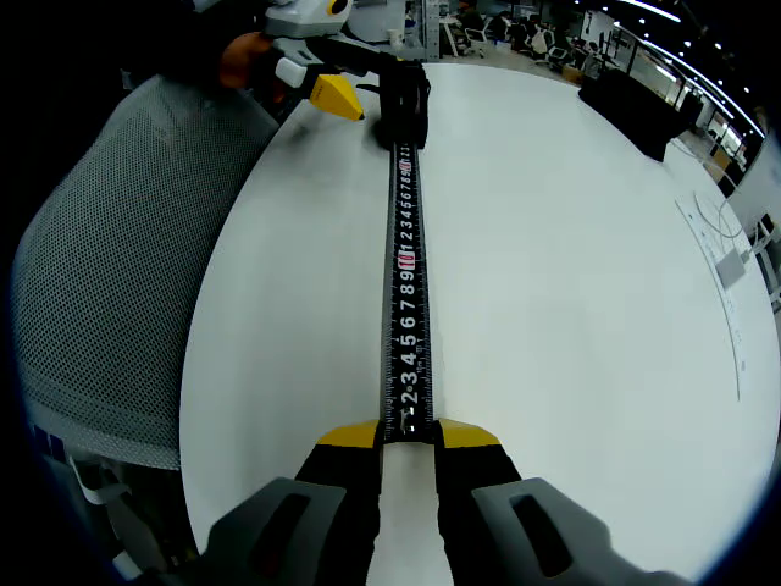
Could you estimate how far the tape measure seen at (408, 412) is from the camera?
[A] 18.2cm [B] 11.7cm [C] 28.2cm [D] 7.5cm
B
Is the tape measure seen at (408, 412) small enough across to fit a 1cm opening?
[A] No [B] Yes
A
